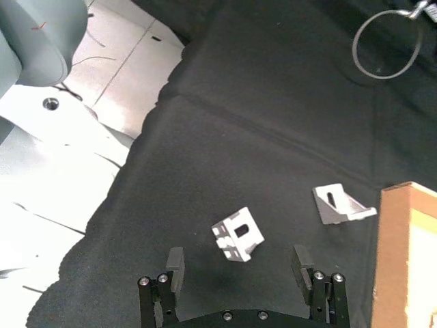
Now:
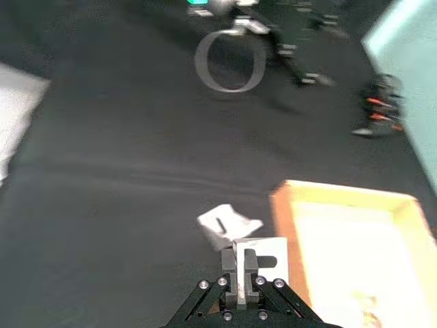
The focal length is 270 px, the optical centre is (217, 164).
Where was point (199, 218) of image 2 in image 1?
[315, 189]
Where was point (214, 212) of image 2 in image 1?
[328, 188]
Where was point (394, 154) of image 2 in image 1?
out of view
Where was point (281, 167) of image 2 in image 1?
[399, 167]
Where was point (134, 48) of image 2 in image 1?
[286, 9]
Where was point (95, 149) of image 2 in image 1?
[237, 97]
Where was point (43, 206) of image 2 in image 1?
[190, 133]
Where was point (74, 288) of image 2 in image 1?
[202, 210]
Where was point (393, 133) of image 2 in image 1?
out of view
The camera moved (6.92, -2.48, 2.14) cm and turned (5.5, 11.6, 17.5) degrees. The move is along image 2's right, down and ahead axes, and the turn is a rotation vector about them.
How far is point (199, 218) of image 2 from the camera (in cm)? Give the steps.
In image 1: (315, 189)
Lens distortion: small
Corrected for the turn = (315, 189) rotated by (-5.5, -11.6, -17.5) degrees = (265, 192)
Parallax in x = 265 − 199 = 66 px
Pixels from centre = 265 − 217 = 48 px
Depth = (focal length × move right − pixels from centre × move ahead) / parallax = (270 × 6.92 − 48 × 2.14) / 66 = (1868.4 − 102.72) / 66 = 1765.68 / 66 = 26.8 cm
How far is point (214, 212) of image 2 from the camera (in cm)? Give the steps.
In image 1: (328, 188)
Lens distortion: small
Corrected for the turn = (328, 188) rotated by (-5.5, -11.6, -17.5) degrees = (275, 187)
Parallax in x = 275 − 214 = 61 px
Pixels from centre = 275 − 217 = 58 px
Depth = (focal length × move right − pixels from centre × move ahead) / parallax = (270 × 6.92 − 58 × 2.14) / 61 = (1868.4 − 124.12) / 61 = 1744.28 / 61 = 28.6 cm
